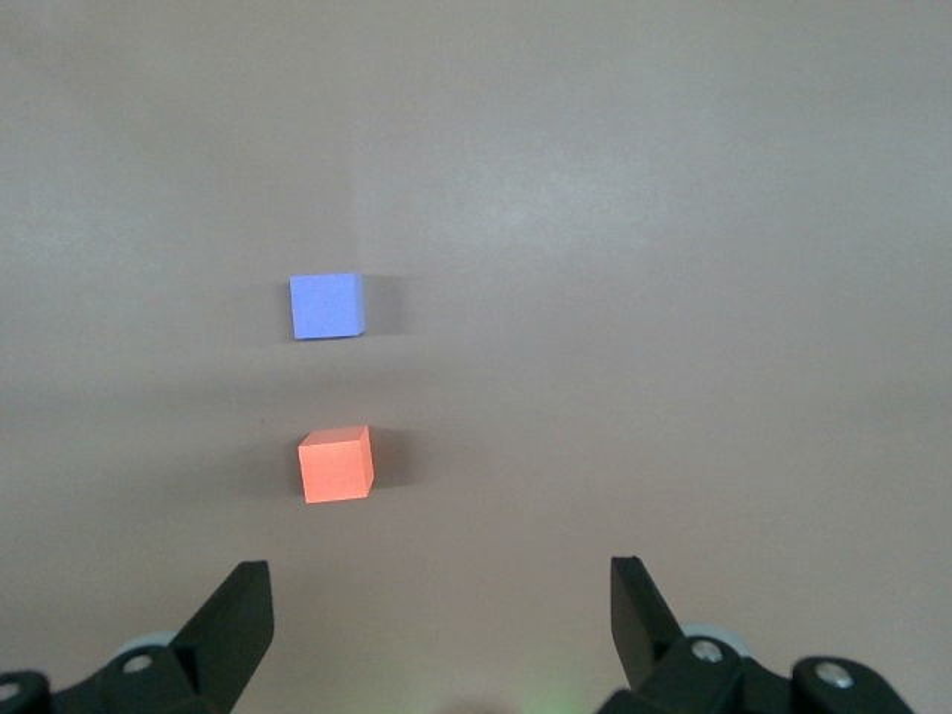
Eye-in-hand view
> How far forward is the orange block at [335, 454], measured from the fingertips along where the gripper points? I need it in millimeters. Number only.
408
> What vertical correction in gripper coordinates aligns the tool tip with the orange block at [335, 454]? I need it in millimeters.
83 down
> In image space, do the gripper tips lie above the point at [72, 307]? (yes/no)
no
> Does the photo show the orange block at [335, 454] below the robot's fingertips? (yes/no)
no
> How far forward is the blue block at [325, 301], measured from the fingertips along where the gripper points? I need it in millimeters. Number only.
403
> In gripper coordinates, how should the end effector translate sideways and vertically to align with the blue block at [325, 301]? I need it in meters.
0.134 to the left and 0.070 up
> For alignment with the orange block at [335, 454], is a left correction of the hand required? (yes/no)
yes
